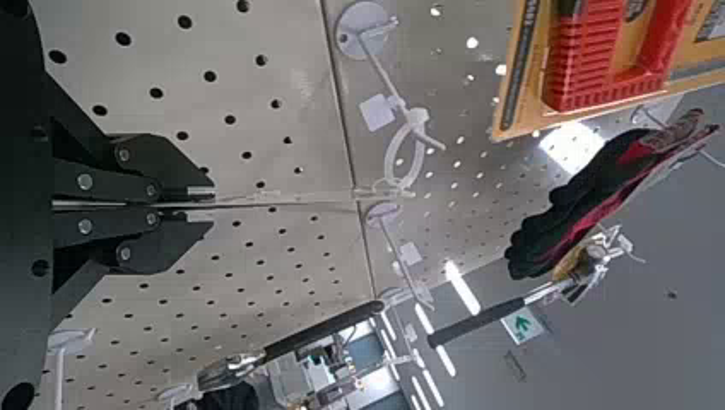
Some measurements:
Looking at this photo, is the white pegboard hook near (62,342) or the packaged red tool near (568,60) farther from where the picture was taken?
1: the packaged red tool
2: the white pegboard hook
2: the white pegboard hook
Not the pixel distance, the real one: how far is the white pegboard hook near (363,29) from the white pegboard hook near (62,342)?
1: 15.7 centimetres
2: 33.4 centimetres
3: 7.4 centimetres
2: 33.4 centimetres
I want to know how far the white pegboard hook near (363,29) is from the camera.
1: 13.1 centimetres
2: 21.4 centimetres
2: 21.4 centimetres
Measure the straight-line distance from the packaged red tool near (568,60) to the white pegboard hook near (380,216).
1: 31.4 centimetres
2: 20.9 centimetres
2: 20.9 centimetres
